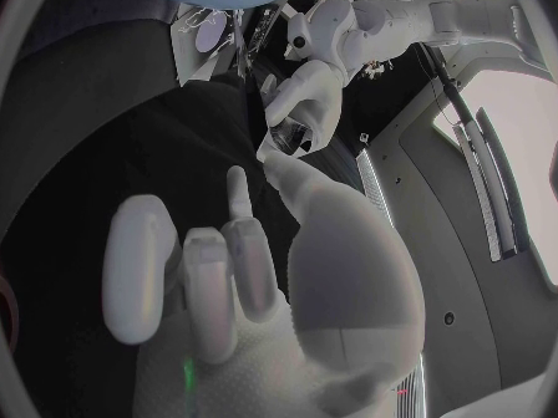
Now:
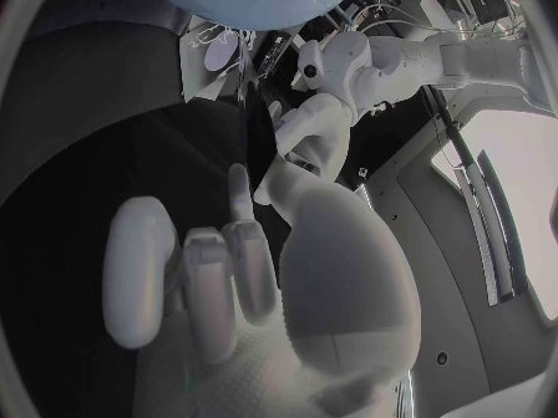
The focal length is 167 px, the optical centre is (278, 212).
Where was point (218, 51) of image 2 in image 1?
[208, 32]
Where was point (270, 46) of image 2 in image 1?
[259, 19]
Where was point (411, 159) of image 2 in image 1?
[412, 122]
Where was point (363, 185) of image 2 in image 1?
[364, 151]
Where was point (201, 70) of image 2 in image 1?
[193, 53]
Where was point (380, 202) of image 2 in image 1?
[383, 166]
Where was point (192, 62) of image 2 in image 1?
[184, 47]
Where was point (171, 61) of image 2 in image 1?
[163, 49]
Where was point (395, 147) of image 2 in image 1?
[395, 110]
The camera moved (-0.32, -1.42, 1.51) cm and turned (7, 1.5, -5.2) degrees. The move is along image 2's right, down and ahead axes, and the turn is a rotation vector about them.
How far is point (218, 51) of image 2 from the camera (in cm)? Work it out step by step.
Same point in image 1: (208, 32)
Lens distortion: too large to triangulate
Depth ≈ 27.9 cm
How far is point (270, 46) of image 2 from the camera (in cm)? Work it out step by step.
Same point in image 1: (259, 19)
Lens distortion: too large to triangulate
Depth ≈ 39.3 cm
